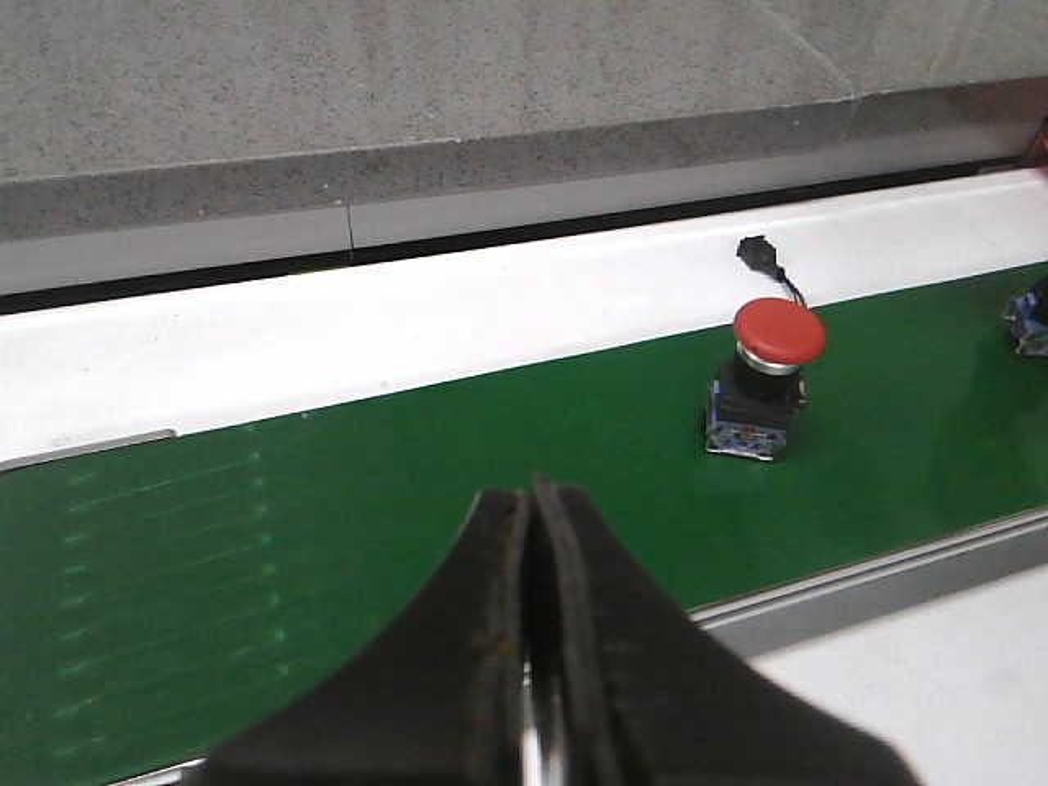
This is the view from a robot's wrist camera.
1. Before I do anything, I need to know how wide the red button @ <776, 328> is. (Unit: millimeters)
It measures about 36 mm.
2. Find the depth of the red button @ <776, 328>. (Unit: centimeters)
The red button @ <776, 328> sits about 33.7 cm away.
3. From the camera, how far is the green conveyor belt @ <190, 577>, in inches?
About 12.9 in.
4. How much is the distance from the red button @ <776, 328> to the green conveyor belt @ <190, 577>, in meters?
It's about 0.261 m.
